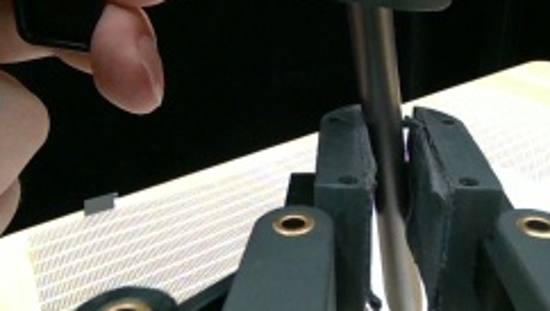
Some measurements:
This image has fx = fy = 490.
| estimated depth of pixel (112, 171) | 120.2 centimeters |
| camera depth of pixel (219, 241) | 33.9 centimeters |
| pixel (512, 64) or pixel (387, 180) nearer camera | pixel (387, 180) |
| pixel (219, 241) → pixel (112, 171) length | 92.5 centimeters |
